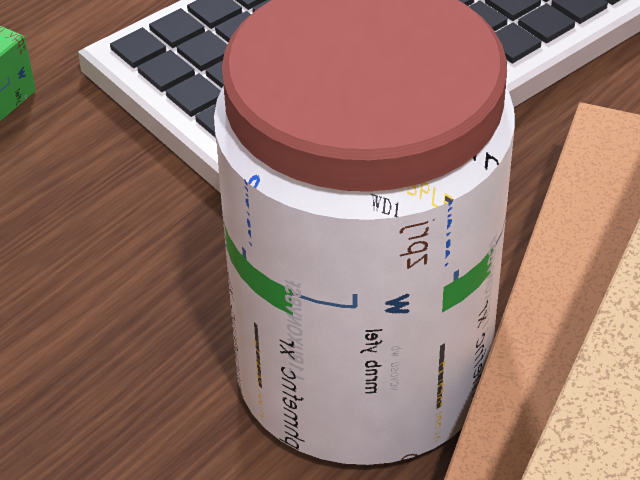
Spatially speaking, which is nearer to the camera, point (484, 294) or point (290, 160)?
point (290, 160)

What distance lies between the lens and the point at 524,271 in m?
0.494

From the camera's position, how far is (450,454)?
0.489m

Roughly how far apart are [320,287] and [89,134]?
204 mm

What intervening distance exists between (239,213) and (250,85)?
3.8cm

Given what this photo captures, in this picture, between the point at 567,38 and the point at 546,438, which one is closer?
the point at 546,438

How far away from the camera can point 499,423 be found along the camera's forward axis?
45.2cm

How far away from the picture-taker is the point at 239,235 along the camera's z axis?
434mm

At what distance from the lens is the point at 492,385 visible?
1.515 ft

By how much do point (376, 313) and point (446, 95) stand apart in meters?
0.066

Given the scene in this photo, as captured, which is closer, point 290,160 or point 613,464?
point 613,464

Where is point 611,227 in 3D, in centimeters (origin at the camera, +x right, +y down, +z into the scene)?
(9.6, -0.4, 50.7)

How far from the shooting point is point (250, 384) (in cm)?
48.3

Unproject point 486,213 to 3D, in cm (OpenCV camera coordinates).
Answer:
(4.6, -0.7, 42.3)

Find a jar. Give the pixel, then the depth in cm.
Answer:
(363, 218), 40.2 cm

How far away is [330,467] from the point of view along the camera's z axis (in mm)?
486

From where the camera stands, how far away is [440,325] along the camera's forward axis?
0.441m

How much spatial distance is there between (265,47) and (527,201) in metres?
0.178
